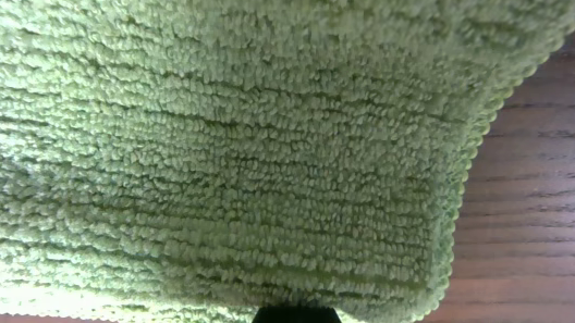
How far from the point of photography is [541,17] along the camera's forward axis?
2.45 inches

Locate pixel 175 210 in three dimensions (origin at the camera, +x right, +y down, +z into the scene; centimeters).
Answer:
(-2.5, 1.1, 7.8)

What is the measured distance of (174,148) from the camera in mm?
75

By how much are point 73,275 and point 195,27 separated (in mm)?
61

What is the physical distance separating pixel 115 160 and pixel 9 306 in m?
0.047

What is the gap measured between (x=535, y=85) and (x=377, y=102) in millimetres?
31

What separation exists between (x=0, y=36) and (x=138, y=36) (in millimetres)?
26

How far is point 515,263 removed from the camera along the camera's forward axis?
9.3cm

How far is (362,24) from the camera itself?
6.3 centimetres

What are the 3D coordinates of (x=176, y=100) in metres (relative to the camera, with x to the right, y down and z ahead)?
(-0.022, -0.012, 0.071)

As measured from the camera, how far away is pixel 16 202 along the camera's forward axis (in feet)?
0.253

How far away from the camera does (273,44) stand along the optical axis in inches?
2.63

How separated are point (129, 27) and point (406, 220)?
0.226 feet

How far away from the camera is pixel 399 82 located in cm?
7.1

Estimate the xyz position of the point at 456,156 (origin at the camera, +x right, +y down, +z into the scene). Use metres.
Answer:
(0.037, -0.001, 0.076)

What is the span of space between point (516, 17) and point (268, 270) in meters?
0.069

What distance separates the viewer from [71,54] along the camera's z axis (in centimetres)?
6.7

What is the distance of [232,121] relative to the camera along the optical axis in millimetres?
73
